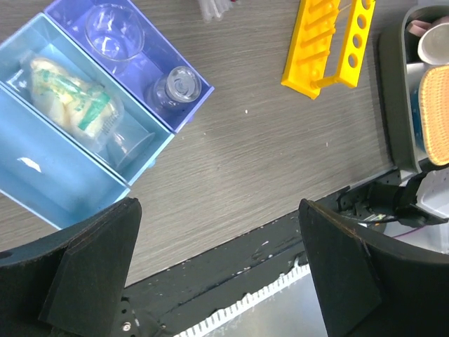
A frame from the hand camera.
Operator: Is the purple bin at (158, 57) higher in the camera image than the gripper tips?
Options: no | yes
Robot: yes
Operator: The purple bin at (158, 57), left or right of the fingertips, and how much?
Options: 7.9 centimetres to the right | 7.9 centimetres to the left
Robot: 7.9 centimetres to the left
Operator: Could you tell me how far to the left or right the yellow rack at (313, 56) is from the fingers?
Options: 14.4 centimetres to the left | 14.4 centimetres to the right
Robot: 14.4 centimetres to the right
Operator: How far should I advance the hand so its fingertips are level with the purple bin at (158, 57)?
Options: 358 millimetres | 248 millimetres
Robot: 248 millimetres
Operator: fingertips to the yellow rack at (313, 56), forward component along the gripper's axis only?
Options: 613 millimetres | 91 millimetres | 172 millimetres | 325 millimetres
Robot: 325 millimetres
